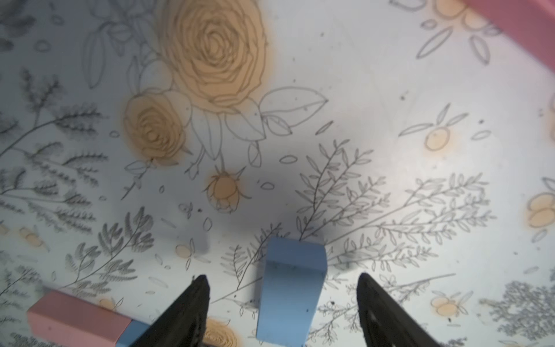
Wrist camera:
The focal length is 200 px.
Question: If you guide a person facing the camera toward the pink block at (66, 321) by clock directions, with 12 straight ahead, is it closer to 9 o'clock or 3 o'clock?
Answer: 3 o'clock

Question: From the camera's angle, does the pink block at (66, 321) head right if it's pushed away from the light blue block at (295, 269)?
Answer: no

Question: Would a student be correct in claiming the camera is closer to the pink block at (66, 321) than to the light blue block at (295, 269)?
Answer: no

